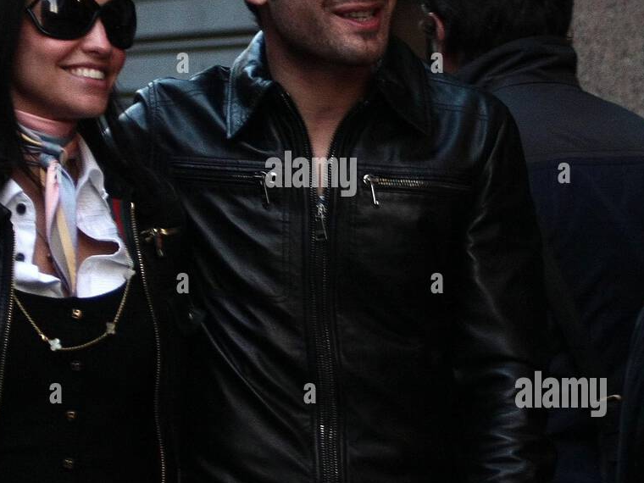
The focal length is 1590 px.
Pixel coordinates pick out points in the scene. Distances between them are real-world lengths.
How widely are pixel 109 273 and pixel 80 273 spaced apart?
6 centimetres

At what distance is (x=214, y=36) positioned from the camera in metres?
7.91

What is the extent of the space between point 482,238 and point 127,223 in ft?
2.33

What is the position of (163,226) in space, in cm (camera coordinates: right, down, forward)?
(-31, -3, 311)

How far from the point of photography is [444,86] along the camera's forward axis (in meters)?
3.37

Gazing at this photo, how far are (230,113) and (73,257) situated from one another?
492 millimetres

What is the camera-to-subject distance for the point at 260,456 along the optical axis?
10.1ft

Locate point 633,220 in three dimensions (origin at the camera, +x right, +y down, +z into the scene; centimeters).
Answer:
(75, -5, 382)

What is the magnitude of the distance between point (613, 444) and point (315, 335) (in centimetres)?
96

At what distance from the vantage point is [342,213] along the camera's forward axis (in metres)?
3.17

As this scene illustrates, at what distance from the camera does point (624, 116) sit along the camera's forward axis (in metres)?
4.00

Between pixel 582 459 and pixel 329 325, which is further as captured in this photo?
pixel 582 459

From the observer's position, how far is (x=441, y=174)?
10.5ft

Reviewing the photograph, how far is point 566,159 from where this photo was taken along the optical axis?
3.83 meters

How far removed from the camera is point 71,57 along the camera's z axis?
3.00 metres

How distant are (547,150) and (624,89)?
2564 millimetres

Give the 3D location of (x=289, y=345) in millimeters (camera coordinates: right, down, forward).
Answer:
(-64, 202, 3099)

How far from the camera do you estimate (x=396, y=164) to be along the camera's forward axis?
3.21 m

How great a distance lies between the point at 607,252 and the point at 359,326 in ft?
3.00

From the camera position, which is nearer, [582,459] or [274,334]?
[274,334]
